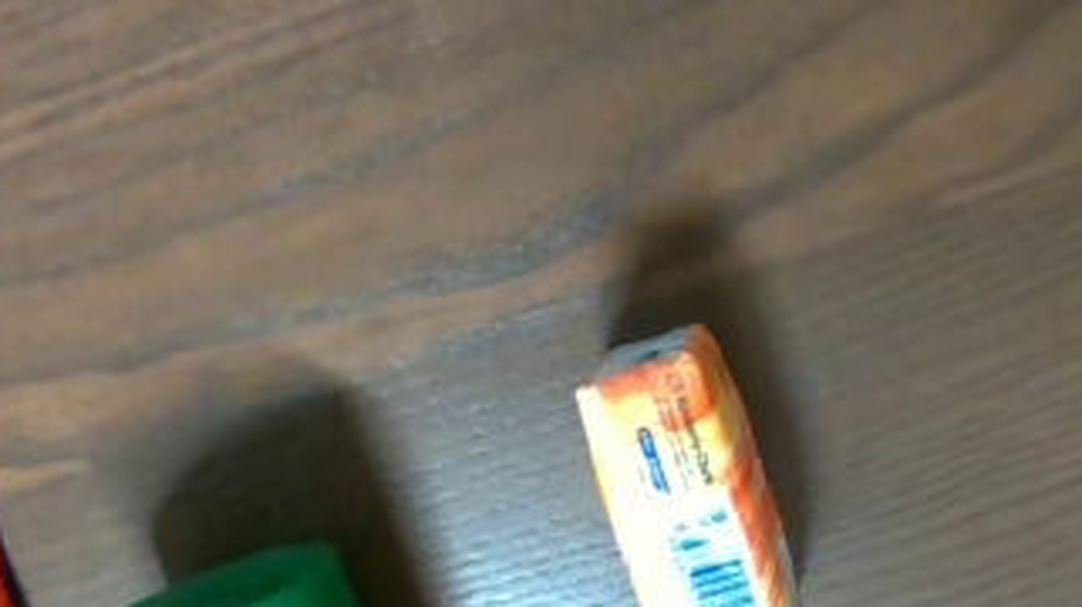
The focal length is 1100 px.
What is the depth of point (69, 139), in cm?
26.1
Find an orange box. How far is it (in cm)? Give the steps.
Location: (675, 453)
Edge pixels: (625, 557), (773, 509)
Apparent span = sqrt((773 - 625)^2 + (557 - 509)^2) = 156 px
True span: about 3.0 cm
Depth = focal length * true span / apparent span = 1100 * 3.0 / 156 = 21.2 cm
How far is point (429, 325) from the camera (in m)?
0.261
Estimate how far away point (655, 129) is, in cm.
25.2
